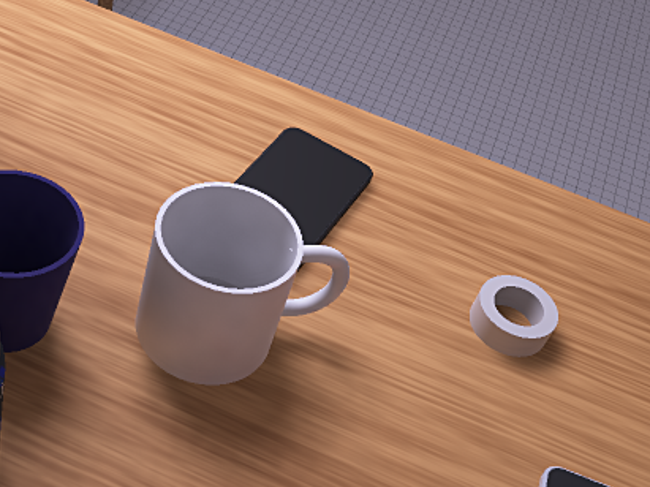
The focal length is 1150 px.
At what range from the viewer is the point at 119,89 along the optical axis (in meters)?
0.81

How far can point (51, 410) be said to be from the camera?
0.61 meters

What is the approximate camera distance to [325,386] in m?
0.67

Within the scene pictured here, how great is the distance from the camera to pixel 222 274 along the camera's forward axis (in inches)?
27.54

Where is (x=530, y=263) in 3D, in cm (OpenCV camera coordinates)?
(13.6, 1.3, 78.8)

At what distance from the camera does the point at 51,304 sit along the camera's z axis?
0.61 meters

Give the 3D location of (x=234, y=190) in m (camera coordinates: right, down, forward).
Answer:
(-0.051, -0.030, 0.649)

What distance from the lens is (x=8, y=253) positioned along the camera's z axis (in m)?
0.65

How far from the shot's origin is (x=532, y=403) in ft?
2.31

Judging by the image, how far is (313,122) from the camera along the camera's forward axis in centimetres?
83.3

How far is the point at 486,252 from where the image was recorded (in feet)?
2.58
